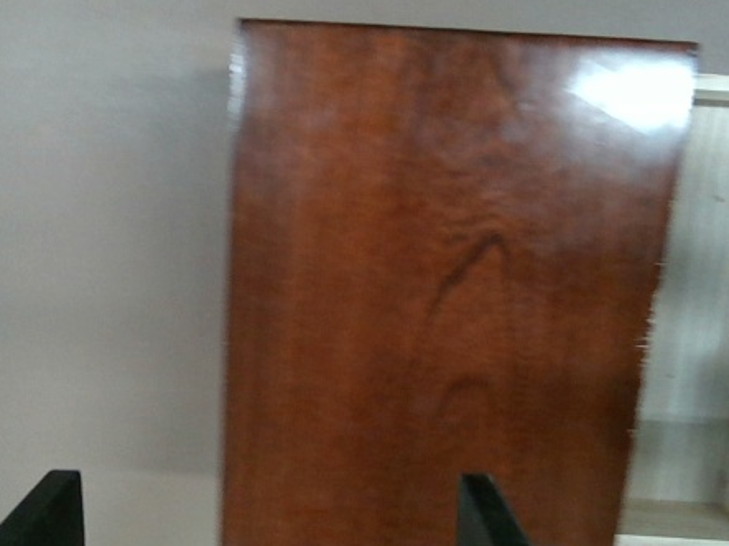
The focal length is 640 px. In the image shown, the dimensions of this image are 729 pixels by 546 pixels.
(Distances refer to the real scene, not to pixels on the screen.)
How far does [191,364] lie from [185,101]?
0.252 meters

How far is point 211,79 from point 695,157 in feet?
1.296

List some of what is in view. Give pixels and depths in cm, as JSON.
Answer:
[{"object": "box", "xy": [453, 290], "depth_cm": 38.8}]

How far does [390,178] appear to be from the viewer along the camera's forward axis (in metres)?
0.375

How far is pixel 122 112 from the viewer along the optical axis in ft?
1.873

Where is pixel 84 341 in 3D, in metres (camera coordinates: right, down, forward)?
(-0.278, 0.068, 0.613)

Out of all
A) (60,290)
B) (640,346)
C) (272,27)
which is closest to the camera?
(272,27)

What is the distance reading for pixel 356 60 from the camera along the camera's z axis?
0.361 m

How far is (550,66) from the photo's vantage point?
1.192 feet

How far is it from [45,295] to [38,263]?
3.2 centimetres

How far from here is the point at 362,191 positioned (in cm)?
37.6

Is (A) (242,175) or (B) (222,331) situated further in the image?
(B) (222,331)

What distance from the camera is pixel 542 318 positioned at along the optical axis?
39.2cm

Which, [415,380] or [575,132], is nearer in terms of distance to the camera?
[575,132]

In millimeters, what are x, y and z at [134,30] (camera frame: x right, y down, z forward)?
(-208, -220, 557)

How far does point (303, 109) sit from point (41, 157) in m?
0.343

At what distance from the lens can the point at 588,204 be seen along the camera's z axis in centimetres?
37.8

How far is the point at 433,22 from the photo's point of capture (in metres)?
0.560
